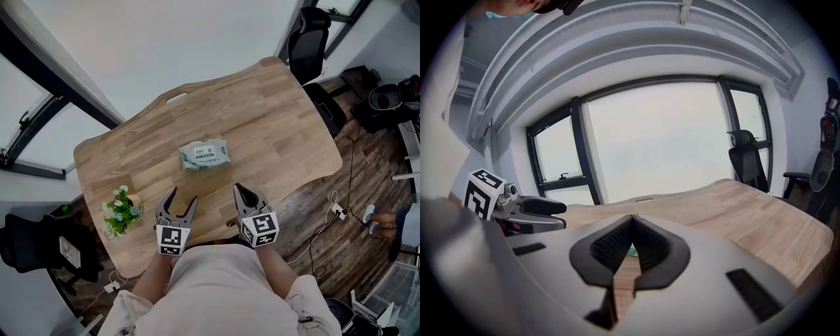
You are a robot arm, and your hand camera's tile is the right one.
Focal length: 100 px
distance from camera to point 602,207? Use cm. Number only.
65.3
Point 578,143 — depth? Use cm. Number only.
91.9
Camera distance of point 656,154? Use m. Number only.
0.978
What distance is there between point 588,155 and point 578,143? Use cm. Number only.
16.9
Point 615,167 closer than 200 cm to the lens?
yep
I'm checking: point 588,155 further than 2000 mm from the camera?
nope
